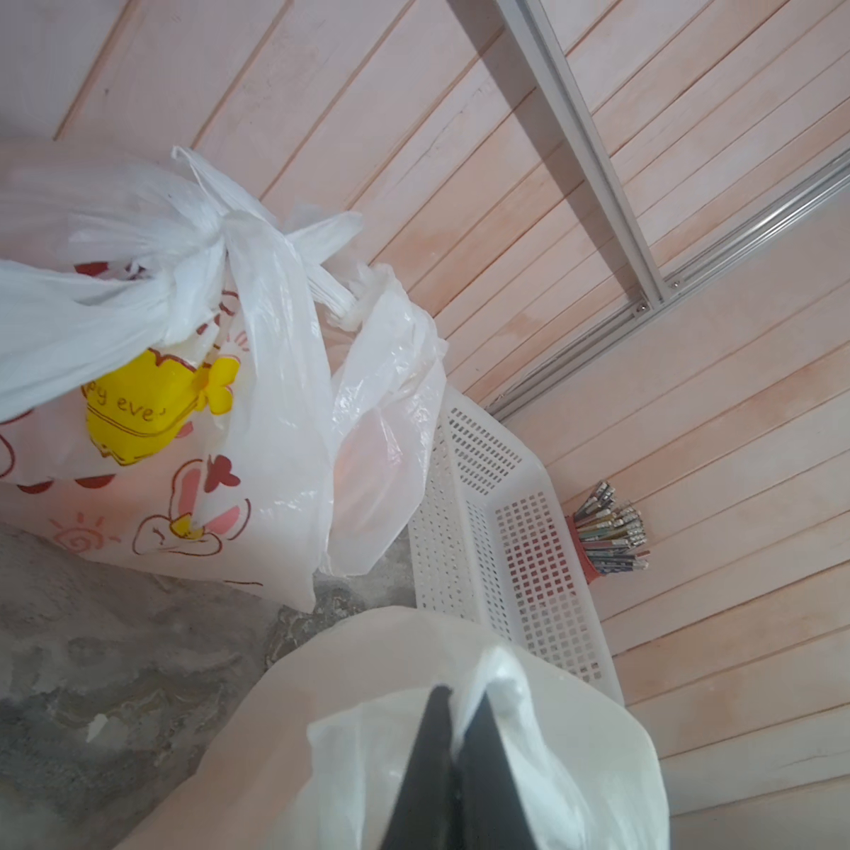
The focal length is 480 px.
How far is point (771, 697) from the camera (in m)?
0.619
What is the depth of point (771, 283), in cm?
71.6
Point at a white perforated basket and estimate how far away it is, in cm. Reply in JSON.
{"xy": [492, 547], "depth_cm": 67.5}
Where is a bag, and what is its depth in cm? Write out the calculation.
Pixel: (171, 470)
Edge pixels: (63, 546), (151, 165)
Apparent size = √((151 − 63)² + (546 − 165)²) = 391 px
Actual size ≈ 19.4 cm
Distance = focal length × actual size ÷ apparent size = 480 × 19.4 ÷ 391 = 23.8 cm
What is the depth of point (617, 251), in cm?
70.4
